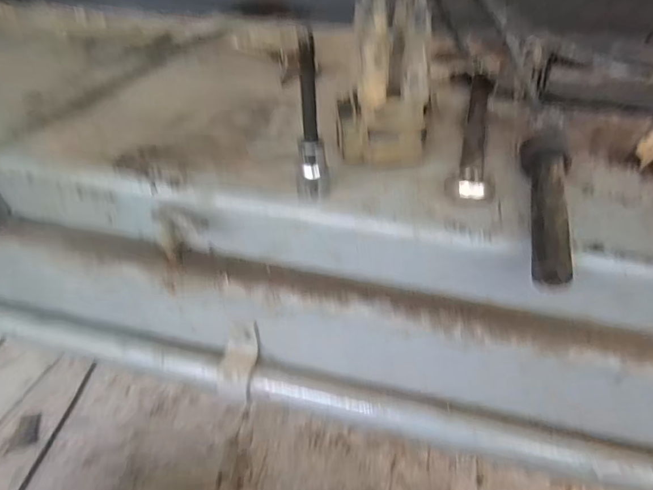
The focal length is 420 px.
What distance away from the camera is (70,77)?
1.535ft

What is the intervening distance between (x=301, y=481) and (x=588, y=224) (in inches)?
58.48

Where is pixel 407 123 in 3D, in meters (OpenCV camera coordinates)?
(0.057, -0.085, 0.296)

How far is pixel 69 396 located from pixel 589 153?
1.971m

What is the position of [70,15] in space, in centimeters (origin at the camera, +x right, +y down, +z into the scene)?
(-38.8, -34.9, 66.9)

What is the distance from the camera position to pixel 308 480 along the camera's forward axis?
4.806 ft

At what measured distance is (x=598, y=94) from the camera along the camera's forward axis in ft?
1.315

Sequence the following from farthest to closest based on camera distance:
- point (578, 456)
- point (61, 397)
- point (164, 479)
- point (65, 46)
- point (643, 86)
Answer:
point (61, 397)
point (164, 479)
point (65, 46)
point (643, 86)
point (578, 456)

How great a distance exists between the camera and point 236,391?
321mm

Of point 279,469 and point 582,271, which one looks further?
point 279,469

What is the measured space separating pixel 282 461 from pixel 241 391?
137.3 cm

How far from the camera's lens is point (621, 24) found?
1.198 metres

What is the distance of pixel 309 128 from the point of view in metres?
0.259

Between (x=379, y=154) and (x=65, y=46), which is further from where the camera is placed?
(x=65, y=46)

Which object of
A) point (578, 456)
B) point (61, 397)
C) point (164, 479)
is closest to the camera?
point (578, 456)

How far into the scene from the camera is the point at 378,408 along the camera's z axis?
0.996ft

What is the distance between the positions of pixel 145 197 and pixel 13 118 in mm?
182

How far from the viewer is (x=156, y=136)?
35.6cm

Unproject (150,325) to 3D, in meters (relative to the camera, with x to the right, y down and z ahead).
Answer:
(-0.145, 0.067, 0.356)

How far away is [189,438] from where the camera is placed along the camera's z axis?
1568 millimetres

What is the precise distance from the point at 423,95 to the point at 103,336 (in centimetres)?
31.8

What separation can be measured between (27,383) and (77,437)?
34.4 cm
